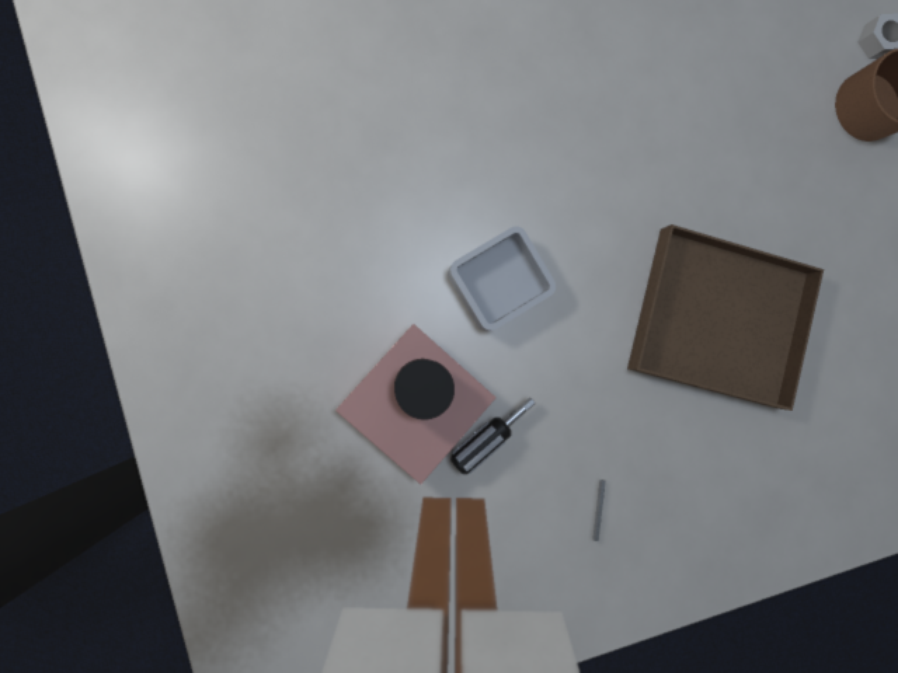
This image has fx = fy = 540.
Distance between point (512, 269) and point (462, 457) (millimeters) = 162
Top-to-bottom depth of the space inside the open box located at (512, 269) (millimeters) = 18
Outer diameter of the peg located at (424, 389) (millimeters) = 44
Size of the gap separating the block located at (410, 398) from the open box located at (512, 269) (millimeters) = 36
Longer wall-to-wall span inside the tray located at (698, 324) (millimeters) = 142
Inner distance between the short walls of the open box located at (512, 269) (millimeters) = 61
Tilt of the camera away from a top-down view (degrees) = 7
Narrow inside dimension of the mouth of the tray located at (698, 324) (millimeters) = 124
